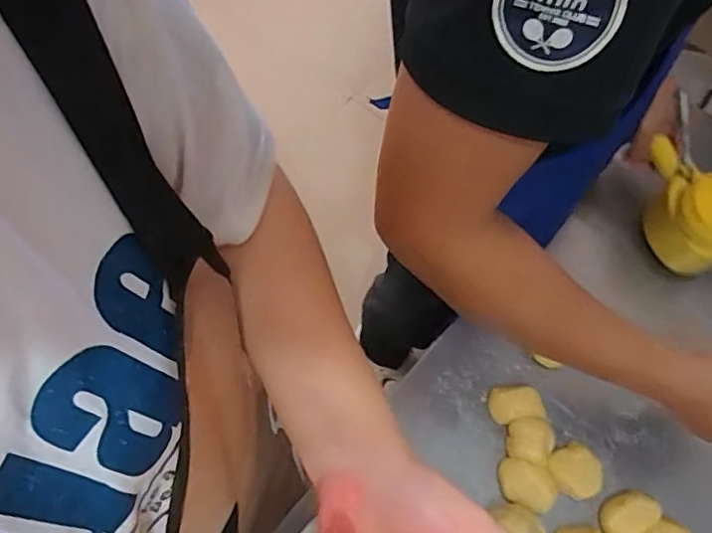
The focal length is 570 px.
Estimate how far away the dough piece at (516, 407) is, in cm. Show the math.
Endpoints: (487, 406), (544, 406)
Actual size: about 6.1 cm
Size in the image = 544 - 487 = 57 px
Depth = focal length * actual size / size in the image = 570 * 6.1 / 57 = 61.0 cm
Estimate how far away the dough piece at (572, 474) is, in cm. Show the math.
Endpoints: (575, 441), (575, 499)
Actual size: about 5.9 cm
Size in the image = 499 - 441 = 58 px
Depth = focal length * actual size / size in the image = 570 * 5.9 / 58 = 58.0 cm
